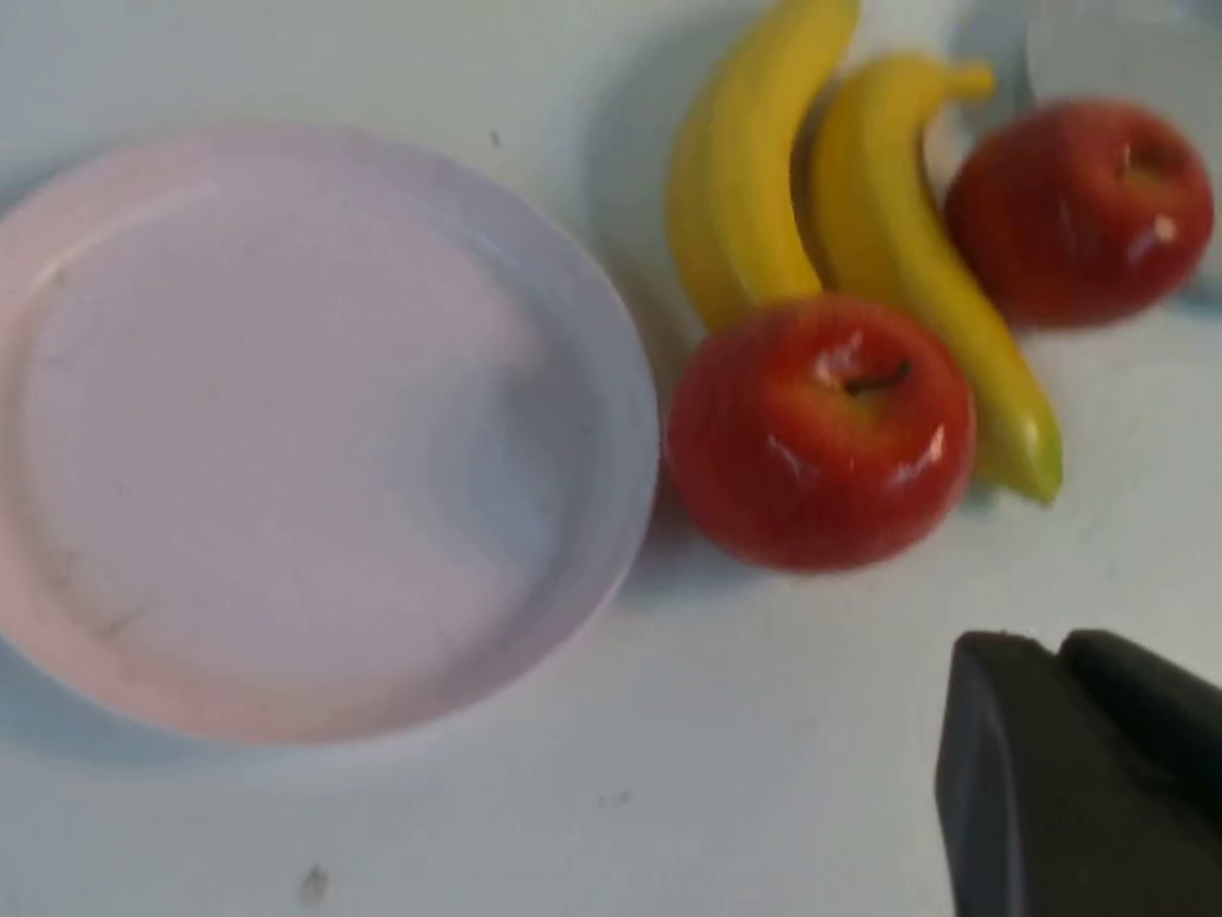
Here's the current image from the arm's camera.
From the image, the width of the apple at (821, 425) is estimated at eight centimetres.
Measured in 3D, the distance from the yellow banana at (884, 243) to the apple at (821, 425) is eleven centimetres.
